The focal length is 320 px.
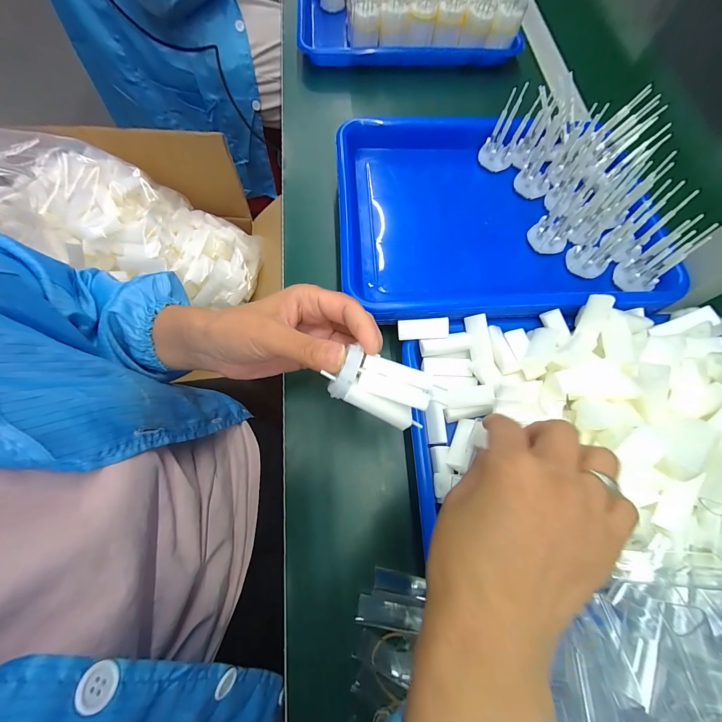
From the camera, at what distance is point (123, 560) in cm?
20.7

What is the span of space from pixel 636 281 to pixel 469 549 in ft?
1.069

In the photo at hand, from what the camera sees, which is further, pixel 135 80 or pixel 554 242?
pixel 135 80

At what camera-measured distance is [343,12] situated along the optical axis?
1.752ft

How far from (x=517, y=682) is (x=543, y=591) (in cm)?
3.3

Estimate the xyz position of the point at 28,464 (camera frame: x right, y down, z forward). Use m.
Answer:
(-0.177, 0.055, 0.172)

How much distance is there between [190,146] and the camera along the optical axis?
51.7cm

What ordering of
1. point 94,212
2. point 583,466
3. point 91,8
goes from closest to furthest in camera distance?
point 583,466 < point 94,212 < point 91,8

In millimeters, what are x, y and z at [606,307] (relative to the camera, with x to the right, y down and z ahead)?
(210, -46, 278)

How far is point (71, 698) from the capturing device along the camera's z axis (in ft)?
0.518

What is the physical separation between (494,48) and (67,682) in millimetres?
758

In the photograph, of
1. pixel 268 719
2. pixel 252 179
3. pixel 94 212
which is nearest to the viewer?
pixel 268 719

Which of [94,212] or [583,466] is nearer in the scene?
[583,466]

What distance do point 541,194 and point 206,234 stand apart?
0.476 m

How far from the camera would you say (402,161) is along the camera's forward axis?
39.5 cm

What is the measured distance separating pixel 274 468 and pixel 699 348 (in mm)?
567

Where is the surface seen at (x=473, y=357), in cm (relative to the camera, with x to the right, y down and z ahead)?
(10.3, -0.3, 29.8)

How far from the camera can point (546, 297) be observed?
0.296m

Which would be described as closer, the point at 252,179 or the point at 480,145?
the point at 480,145

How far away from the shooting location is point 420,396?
0.203 metres

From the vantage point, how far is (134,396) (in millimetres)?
251

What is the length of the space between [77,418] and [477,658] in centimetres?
24.7

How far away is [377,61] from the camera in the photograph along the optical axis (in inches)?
18.72
